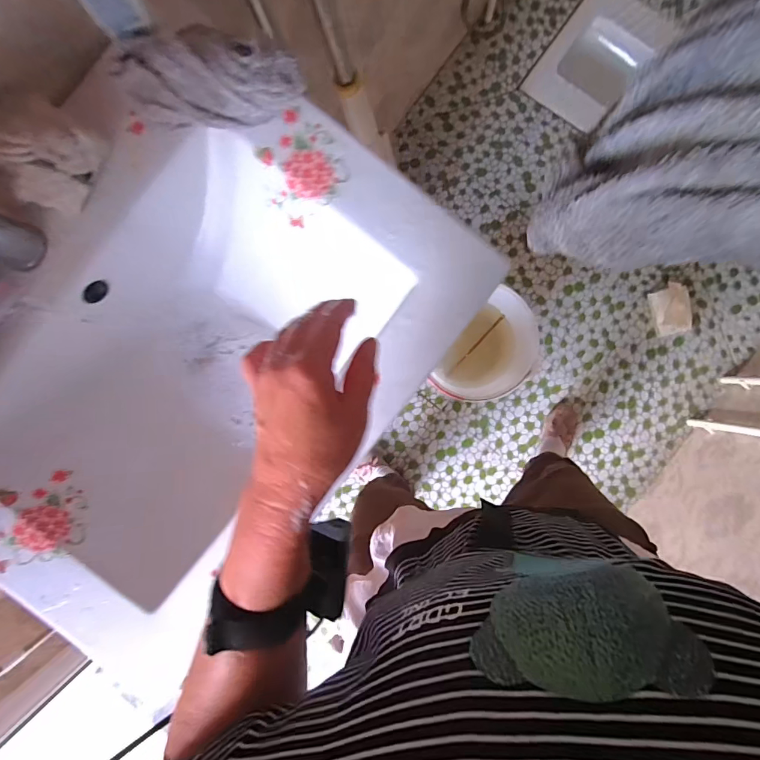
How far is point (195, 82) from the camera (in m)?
0.37
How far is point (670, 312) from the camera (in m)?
1.16
